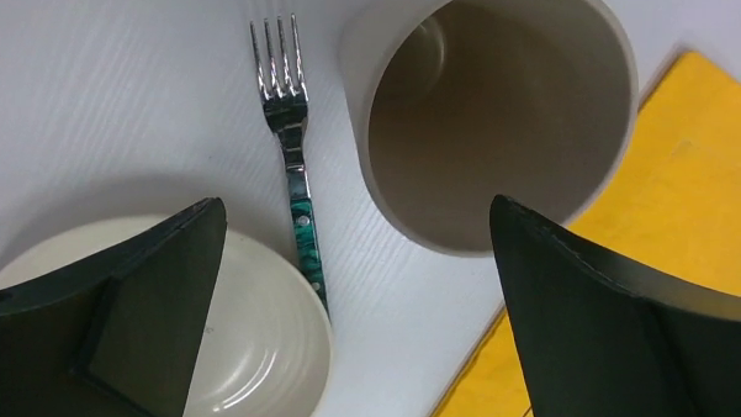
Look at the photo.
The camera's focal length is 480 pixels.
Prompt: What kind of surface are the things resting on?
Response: A white tabletop

Prompt: The cup at (495, 110): nearer than 2.6 inches to the end effector's fingertips? Reply YES or NO.
Response: NO

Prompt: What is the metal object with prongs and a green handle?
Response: A fork

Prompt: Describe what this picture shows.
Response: Two dark gripper fingers reach over a white surface holding a pale cup, a green-handled fork, a pale round dish and a folded yellow cloth.

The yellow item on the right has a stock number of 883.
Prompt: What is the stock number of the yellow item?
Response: 883

